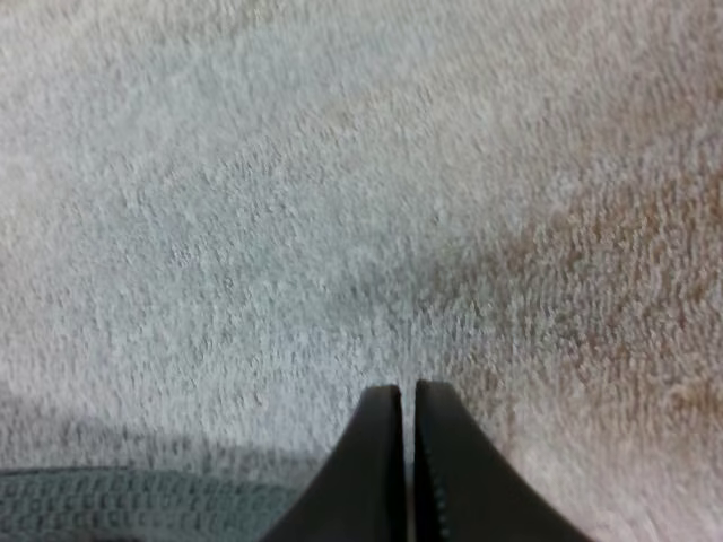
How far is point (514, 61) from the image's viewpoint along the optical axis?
0.192 metres

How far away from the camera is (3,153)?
10.82 inches

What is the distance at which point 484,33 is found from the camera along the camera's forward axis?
197 millimetres

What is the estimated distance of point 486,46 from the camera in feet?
0.645

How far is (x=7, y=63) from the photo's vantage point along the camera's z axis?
27.9 cm
